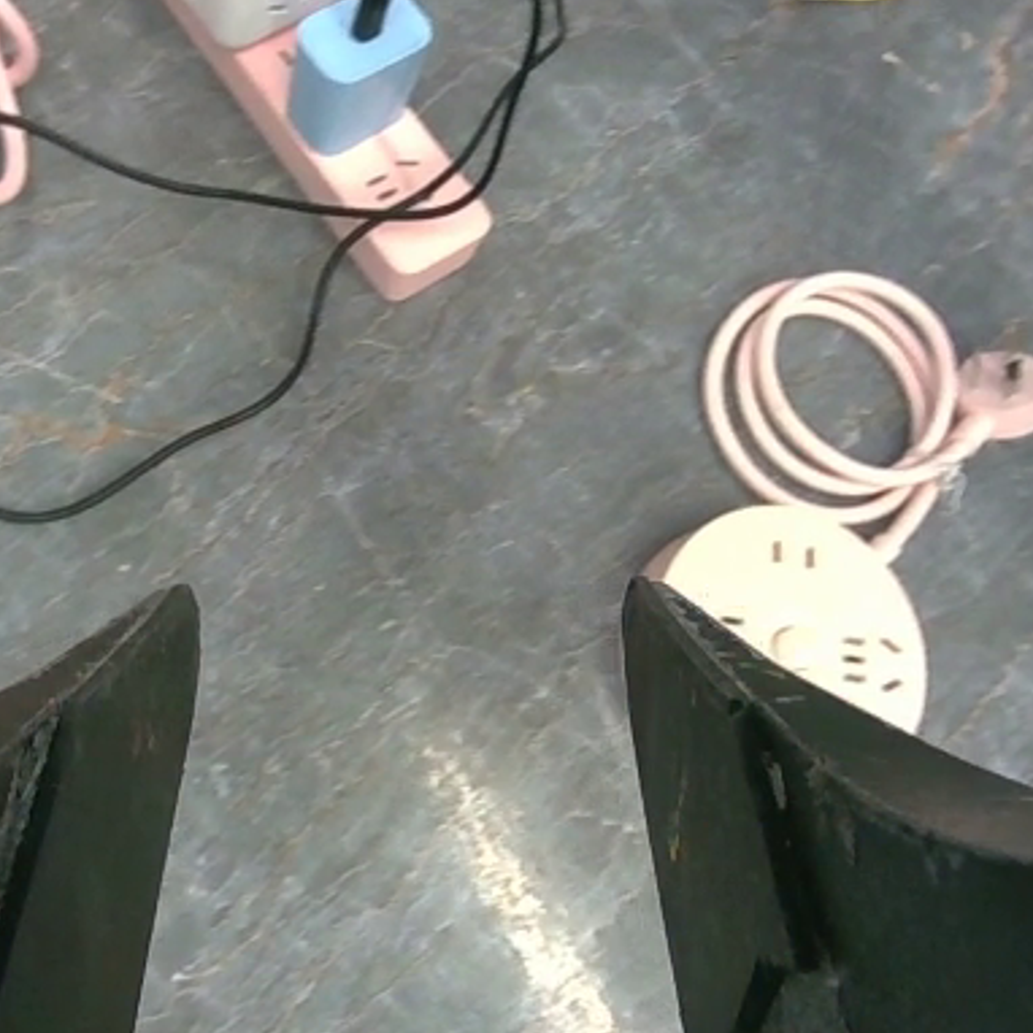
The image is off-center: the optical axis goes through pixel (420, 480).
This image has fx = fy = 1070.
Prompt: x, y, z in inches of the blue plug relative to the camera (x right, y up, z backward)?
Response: (-0.8, 4.9, -13.2)

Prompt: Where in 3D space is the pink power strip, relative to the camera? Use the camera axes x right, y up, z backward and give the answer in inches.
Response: (-0.3, 3.0, -14.4)

